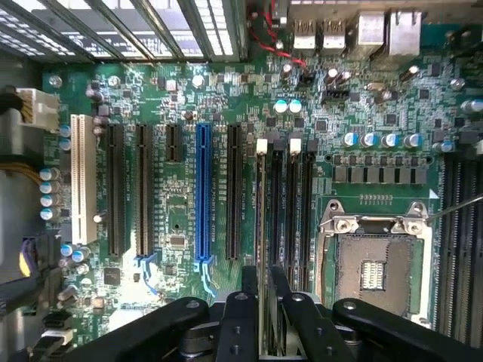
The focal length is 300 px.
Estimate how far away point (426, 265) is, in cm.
19.9
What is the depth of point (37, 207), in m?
0.21
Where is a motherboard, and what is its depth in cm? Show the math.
Pixel: (204, 171)
Edge pixels: (58, 194), (444, 175)
Span in the image = √((444 − 58)² + (194 − 175)²) = 386 px
Actual span ≈ 26.5 cm
Distance from the camera = focal length × actual span / span in the image = 300 × 26.5 / 386 = 20.6 cm
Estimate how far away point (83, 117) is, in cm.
19.0
